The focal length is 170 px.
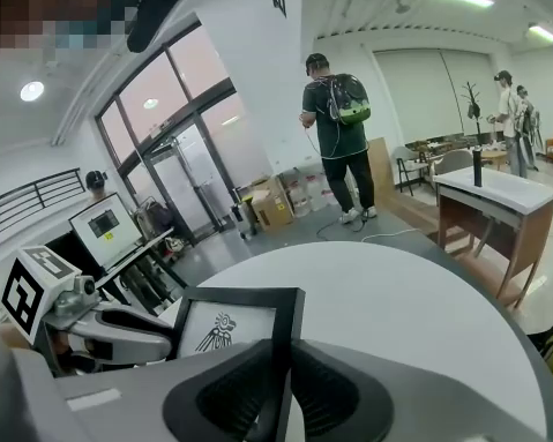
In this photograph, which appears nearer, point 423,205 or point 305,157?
point 423,205

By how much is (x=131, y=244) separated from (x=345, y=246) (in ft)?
5.015

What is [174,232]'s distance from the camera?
375.6 centimetres

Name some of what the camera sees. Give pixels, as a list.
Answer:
- desk (499,201)
- backpack (349,100)

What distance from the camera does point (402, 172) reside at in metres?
2.751

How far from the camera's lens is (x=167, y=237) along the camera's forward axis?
142.16 inches

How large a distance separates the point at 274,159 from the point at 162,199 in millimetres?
2769

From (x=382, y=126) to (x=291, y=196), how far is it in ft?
7.024

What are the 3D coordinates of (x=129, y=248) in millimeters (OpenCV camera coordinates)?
(-1167, 175, 1146)

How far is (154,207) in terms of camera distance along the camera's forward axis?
134.79 inches

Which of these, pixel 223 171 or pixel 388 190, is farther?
pixel 223 171

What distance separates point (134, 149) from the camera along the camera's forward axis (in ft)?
11.274

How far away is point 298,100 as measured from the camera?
277.2 centimetres

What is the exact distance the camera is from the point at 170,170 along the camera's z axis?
365.7 cm

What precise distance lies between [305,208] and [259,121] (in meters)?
1.729

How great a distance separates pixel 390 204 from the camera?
208.3cm

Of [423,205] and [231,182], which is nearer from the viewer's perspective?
[423,205]

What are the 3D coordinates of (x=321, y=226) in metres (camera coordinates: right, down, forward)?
(0.565, 0.065, 2.160)
